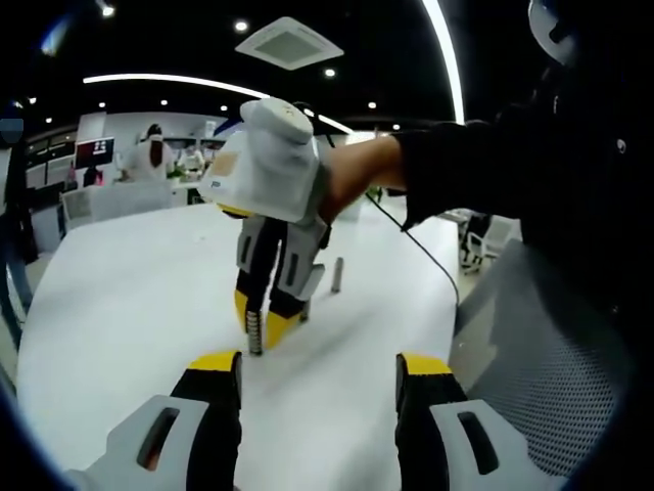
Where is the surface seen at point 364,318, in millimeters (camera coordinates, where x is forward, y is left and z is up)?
(290, -56, -93)

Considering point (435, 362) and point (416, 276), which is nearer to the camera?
point (435, 362)

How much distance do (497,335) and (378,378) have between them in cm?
17.0

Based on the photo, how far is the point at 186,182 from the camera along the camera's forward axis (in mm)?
2586

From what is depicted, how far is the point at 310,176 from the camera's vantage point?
0.424 feet

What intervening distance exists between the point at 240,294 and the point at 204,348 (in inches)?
3.10

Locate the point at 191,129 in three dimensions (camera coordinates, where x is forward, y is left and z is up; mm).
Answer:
(3457, 2860, 2648)

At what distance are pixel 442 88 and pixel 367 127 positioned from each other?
7.335 ft

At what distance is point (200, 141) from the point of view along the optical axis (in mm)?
3722

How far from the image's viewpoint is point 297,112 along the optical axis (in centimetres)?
10.8

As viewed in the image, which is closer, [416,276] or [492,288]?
[492,288]

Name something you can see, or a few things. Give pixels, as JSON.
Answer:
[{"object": "square vent", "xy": [288, 43]}, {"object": "mesh chair", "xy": [531, 358]}]

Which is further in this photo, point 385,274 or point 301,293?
point 385,274

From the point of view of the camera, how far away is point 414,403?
61 mm

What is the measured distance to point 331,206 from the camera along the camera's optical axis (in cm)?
16.5

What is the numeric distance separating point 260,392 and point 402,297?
28.4 centimetres

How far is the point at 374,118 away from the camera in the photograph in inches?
155.23

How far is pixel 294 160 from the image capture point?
4.35 inches
